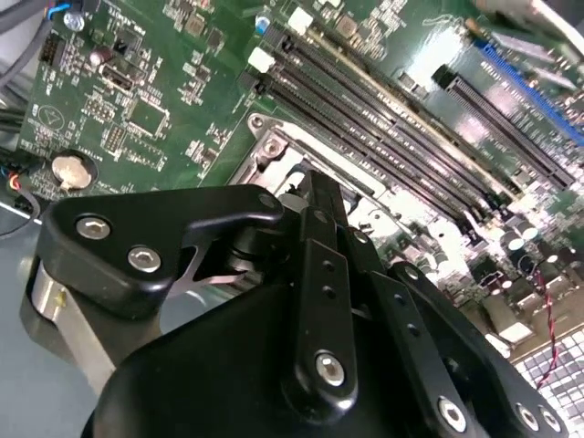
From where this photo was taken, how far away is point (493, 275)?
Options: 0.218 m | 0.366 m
0.218 m
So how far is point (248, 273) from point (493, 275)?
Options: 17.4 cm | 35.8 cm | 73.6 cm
17.4 cm
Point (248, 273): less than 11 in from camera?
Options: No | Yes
Yes
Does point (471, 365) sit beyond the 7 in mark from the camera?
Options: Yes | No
No
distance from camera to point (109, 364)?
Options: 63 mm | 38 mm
63 mm
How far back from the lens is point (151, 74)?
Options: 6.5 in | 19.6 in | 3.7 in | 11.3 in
6.5 in
